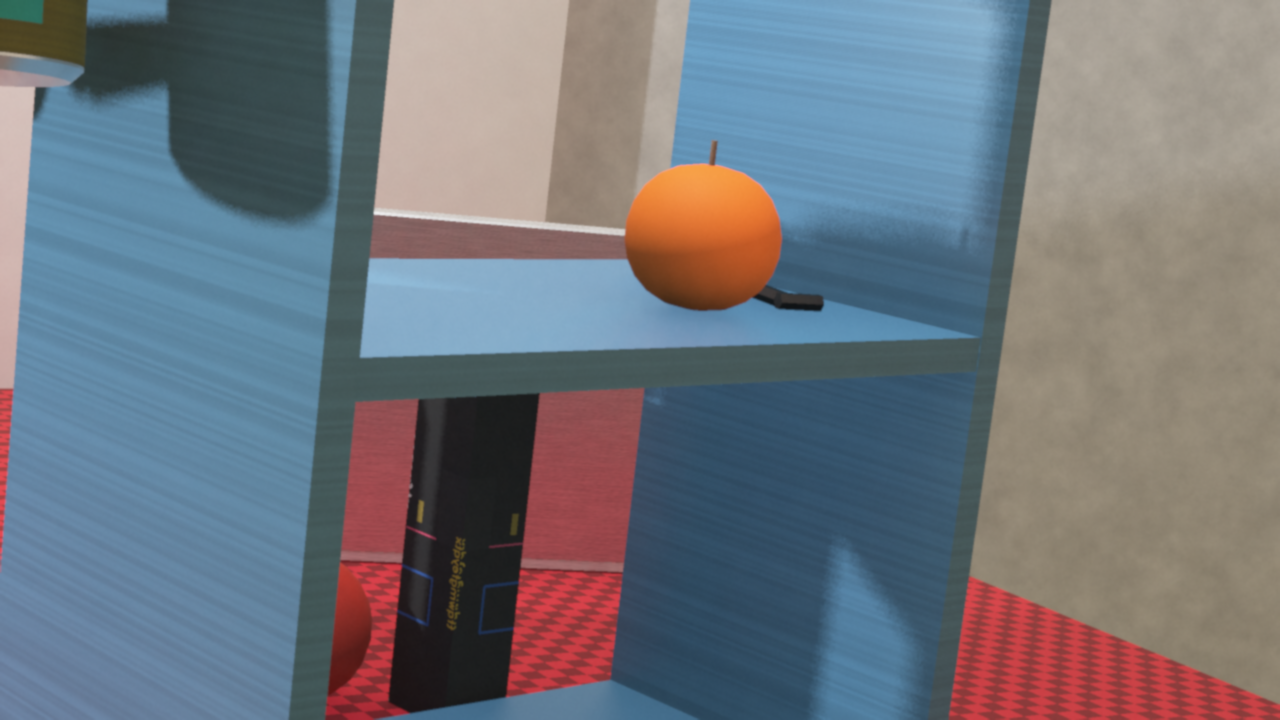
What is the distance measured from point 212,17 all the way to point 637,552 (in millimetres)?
423

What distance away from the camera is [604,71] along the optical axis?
3577 millimetres

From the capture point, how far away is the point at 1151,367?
3.512 metres

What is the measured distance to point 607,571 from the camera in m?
1.360

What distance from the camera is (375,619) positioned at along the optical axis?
1212mm

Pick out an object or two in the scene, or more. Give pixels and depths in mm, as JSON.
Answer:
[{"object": "box", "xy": [462, 550], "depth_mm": 1033}]

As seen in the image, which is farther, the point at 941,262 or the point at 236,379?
the point at 941,262

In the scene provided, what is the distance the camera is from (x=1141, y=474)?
3538mm

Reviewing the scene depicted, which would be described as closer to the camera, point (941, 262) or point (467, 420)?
point (941, 262)

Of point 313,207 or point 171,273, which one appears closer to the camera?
point 313,207

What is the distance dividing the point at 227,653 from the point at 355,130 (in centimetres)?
18.4

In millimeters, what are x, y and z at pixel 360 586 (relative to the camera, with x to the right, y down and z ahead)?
(-131, 107, 1062)

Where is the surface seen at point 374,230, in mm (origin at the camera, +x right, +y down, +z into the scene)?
(-144, -70, 1228)

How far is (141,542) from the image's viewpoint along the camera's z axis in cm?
79.0

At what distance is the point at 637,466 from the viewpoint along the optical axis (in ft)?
3.570

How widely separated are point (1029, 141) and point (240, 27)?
1.146ft

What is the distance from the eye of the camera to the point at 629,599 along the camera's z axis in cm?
109.5

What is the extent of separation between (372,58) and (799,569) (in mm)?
397
